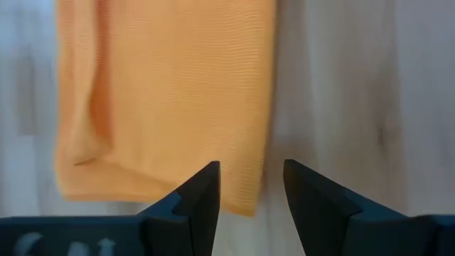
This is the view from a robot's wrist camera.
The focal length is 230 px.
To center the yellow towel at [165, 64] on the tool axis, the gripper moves 5.7 centimetres to the left and 4.4 centimetres up.
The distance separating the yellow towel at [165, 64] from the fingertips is 10.4 centimetres.
